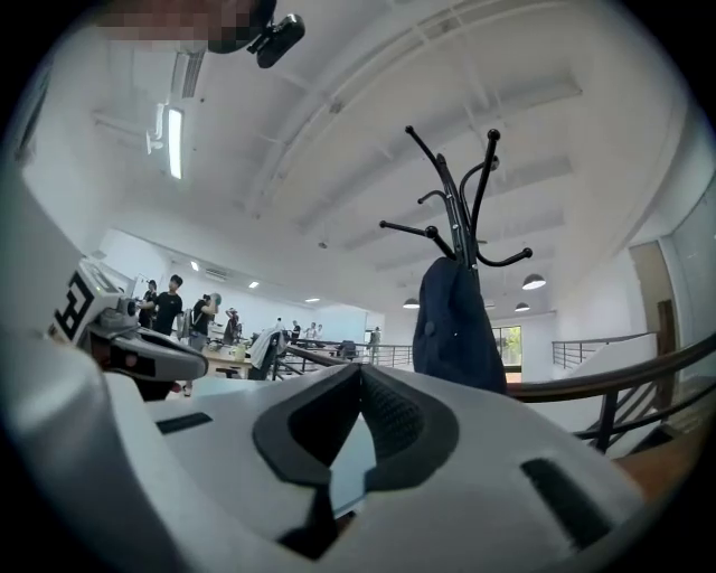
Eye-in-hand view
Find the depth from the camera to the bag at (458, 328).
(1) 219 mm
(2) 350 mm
1
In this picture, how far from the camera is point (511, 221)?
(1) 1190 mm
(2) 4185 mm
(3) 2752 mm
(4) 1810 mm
3
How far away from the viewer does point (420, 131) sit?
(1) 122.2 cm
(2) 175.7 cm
2
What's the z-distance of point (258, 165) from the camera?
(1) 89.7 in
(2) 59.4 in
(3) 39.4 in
1
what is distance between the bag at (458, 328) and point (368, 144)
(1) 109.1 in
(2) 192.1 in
1
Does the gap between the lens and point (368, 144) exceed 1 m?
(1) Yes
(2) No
1
